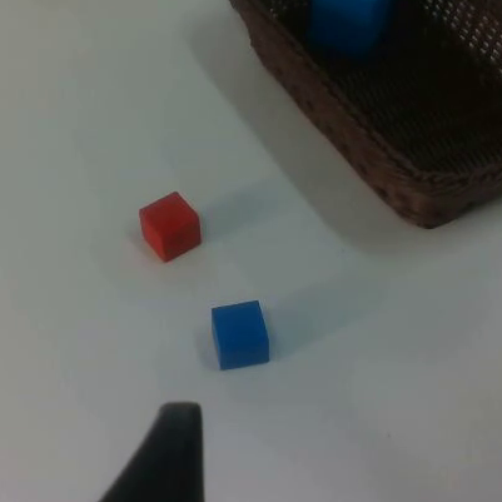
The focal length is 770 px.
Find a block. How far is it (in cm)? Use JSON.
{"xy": [238, 323], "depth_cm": 43.6}
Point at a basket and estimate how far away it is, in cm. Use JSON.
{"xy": [477, 97], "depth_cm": 58.7}
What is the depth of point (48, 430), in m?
0.43
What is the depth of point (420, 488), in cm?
40.1
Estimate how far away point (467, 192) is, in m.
0.46
